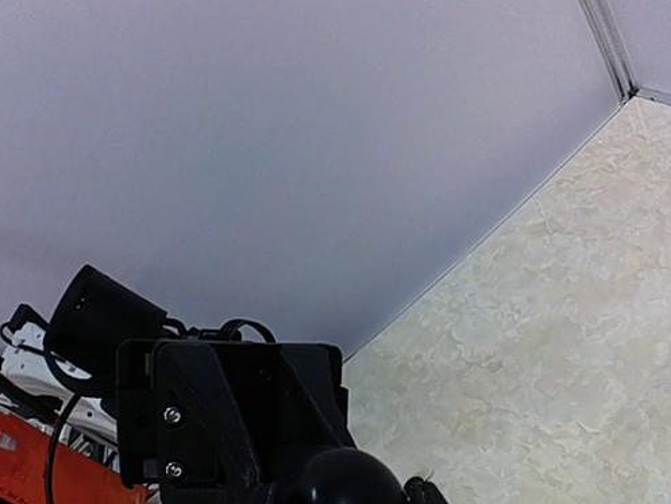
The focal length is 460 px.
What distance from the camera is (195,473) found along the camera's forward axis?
0.146 metres

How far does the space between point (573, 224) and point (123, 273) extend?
588 mm

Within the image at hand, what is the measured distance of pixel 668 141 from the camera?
508 millimetres

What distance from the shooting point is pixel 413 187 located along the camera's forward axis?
624 mm

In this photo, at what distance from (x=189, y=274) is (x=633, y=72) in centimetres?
76.3

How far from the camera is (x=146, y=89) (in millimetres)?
475

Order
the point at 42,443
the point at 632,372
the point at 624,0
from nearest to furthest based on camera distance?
the point at 632,372
the point at 624,0
the point at 42,443

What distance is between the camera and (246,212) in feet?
1.879

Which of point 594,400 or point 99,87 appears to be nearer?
point 594,400

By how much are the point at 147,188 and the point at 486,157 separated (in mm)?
465

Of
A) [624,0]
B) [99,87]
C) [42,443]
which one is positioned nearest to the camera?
[99,87]

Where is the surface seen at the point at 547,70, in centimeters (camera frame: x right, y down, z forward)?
(31.6, -27.4, 60.6)

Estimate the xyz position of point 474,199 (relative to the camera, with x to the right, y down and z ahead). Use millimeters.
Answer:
(206, -79, 660)

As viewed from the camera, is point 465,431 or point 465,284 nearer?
point 465,431

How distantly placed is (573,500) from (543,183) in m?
0.479

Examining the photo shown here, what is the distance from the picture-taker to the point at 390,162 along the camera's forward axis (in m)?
0.599

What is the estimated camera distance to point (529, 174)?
67.1 cm

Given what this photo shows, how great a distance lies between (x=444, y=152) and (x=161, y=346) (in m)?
0.533

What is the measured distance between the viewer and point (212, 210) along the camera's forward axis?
0.560m

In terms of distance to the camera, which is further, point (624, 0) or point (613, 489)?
point (624, 0)

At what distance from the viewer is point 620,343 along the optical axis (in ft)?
1.316

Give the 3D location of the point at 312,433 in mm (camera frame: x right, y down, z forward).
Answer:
(-8, 58, 141)

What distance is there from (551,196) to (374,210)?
0.834 ft
